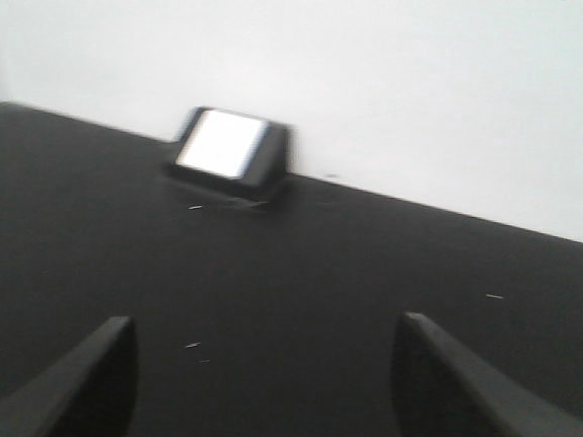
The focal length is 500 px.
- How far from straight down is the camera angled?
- 55 deg
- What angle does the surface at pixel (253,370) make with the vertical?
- 90 deg
